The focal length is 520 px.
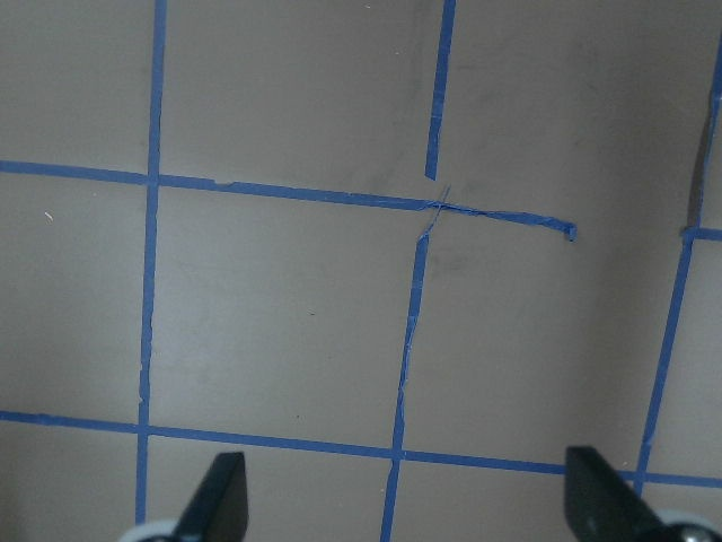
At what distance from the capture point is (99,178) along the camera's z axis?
0.470 meters

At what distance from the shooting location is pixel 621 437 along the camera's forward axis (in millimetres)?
505

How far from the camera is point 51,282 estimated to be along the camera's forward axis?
48.6 cm

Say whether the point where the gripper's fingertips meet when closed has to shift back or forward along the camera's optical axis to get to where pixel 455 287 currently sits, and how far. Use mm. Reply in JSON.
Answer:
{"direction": "forward", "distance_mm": 323}

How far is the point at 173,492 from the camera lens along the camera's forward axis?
519 mm

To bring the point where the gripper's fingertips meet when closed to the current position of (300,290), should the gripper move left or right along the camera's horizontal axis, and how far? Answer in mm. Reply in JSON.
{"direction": "left", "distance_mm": 69}

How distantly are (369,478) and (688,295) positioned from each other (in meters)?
0.347

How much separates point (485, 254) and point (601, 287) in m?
0.112

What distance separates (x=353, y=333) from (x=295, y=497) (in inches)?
6.99

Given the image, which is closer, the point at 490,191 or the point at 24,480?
the point at 490,191

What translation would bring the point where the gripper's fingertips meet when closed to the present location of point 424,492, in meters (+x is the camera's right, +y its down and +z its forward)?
(0.049, 0.159, 0.356)

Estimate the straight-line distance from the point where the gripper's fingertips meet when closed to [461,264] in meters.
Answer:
0.335

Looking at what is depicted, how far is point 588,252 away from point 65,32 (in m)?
0.500

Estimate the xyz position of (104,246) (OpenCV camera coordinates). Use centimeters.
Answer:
(-23.7, -2.4, 48.0)

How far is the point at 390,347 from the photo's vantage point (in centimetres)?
49.3

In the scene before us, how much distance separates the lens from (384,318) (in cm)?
48.9

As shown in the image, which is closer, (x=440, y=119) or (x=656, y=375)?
(x=440, y=119)

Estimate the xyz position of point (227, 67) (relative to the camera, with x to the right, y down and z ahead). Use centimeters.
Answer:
(-11.7, -17.8, 45.4)

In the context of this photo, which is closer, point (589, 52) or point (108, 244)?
point (589, 52)

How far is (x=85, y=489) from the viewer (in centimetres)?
51.9

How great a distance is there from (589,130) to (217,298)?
0.367 meters

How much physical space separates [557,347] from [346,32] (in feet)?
1.120

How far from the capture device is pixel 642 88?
452 millimetres

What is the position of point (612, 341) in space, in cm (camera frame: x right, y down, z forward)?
(23.3, 6.4, 48.9)

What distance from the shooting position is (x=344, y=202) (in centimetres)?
47.2
